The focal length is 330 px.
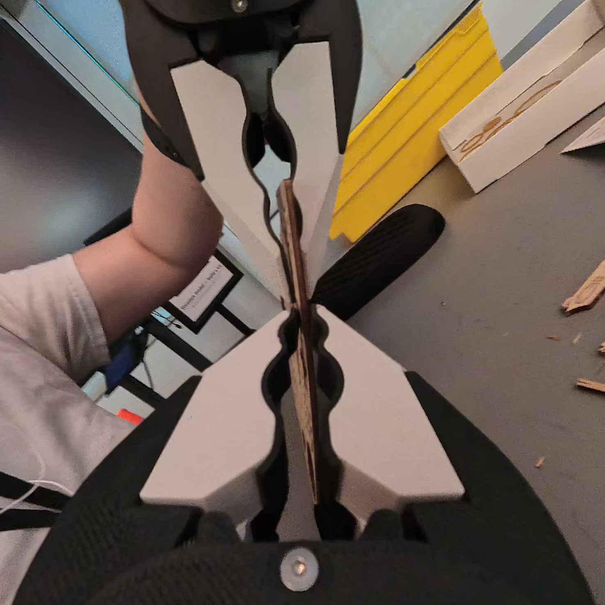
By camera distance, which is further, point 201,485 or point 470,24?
point 470,24

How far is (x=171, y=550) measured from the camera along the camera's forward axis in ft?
0.169

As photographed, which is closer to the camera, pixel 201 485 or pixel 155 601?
pixel 155 601

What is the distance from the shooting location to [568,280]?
16.5cm

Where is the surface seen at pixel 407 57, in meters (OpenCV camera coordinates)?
(0.761, -1.732, 2.609)

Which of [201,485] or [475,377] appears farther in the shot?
[475,377]

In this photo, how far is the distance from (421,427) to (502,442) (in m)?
0.081

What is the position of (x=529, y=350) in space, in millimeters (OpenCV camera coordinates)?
(106, 24, 152)

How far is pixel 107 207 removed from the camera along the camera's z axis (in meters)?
1.399

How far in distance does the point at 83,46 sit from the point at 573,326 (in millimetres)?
3379

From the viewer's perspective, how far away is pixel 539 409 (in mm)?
128

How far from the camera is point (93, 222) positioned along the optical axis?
141.1 cm

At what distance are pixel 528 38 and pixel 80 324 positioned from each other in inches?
31.37

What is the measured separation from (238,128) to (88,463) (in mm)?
304

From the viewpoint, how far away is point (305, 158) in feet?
0.481

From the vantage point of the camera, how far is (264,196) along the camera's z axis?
0.476 feet

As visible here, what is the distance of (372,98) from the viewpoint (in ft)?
8.830
